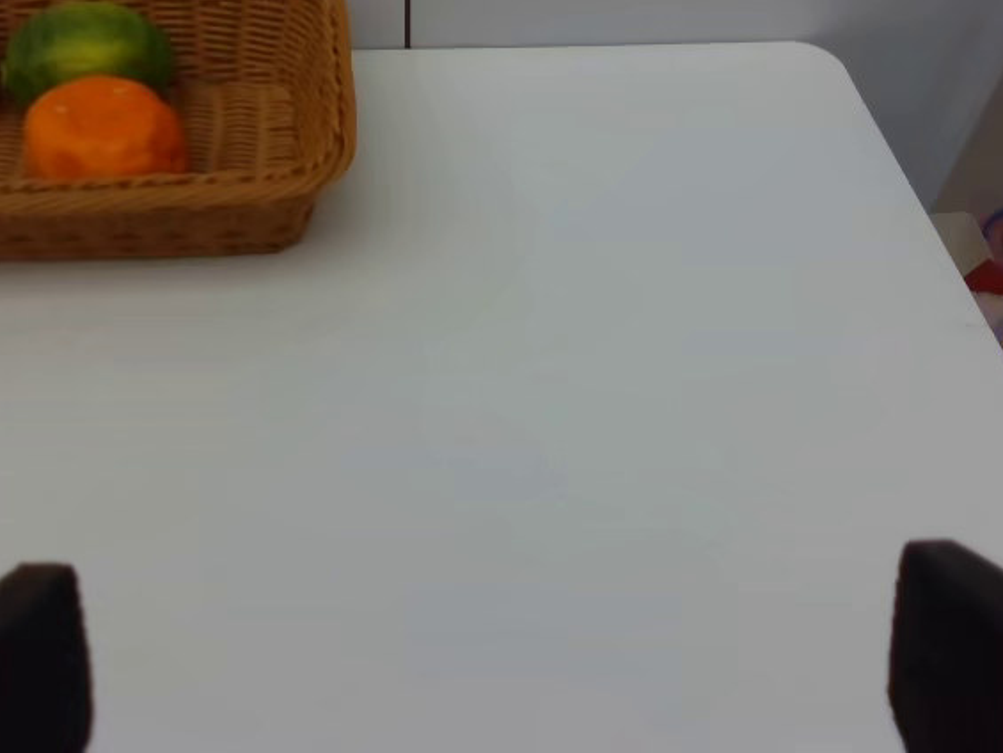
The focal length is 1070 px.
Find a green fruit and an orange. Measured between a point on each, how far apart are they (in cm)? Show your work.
Green fruit: at (77, 38), depth ≈ 54.3 cm
Orange: at (96, 123), depth ≈ 50.3 cm
Gap across the image ≈ 5.5 cm
Depth gap = 54.3 − 50.3 = 4.0 cm
Distance = √(gap across the image² + depth gap²) = √(5.5² + 4.0²) = 6.8 cm
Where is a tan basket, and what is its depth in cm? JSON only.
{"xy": [263, 96], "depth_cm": 61.9}
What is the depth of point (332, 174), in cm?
49.0
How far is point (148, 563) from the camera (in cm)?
42.0
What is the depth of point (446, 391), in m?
0.48
